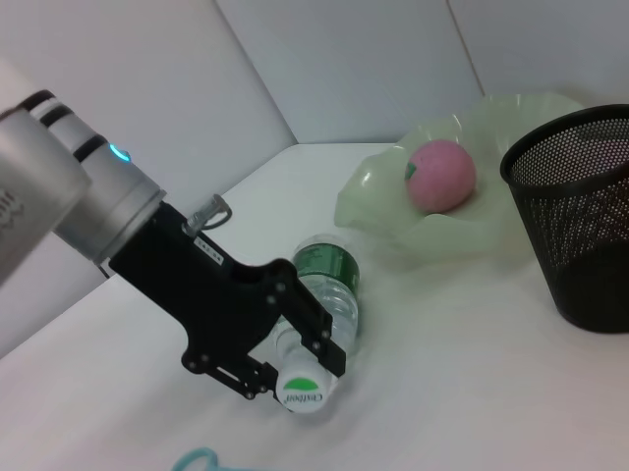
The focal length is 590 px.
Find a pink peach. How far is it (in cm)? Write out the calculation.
Location: (441, 176)
Endpoints: (405, 177), (476, 177)
Apparent size = 476 − 405 = 71 px
Real size ≈ 6.2 cm
Distance from the camera = focal length × real size ÷ apparent size = 590 × 6.2 ÷ 71 = 51.5 cm
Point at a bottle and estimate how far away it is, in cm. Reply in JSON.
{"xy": [329, 288], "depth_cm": 42.2}
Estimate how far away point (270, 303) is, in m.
0.333
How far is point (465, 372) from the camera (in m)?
0.371
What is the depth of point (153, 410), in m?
0.508
